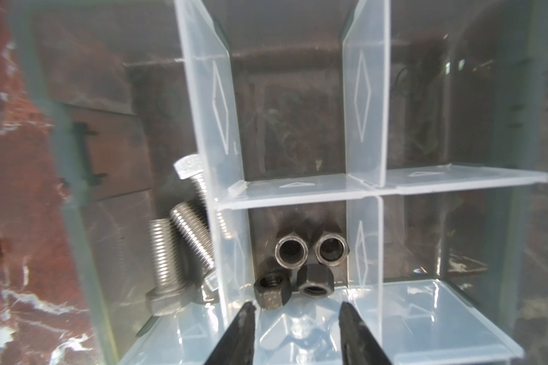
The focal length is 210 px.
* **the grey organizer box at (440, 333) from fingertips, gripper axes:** 7 centimeters to the right, 2 centimeters down and 0 centimeters forward.
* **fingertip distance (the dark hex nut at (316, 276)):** 3 centimeters.
